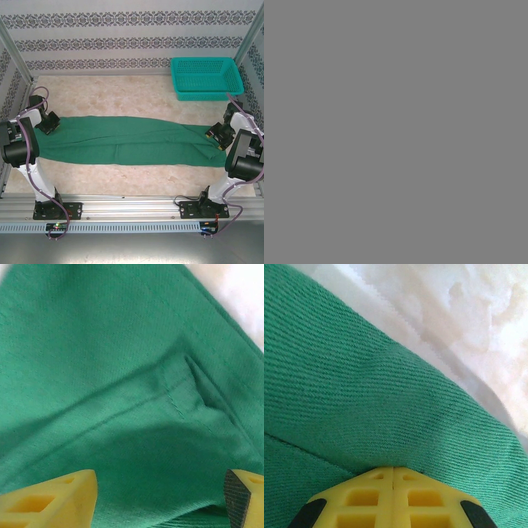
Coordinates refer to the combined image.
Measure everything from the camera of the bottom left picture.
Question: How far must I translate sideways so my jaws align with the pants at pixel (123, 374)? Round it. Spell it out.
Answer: left by two centimetres

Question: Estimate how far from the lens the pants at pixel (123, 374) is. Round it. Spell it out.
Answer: eleven centimetres

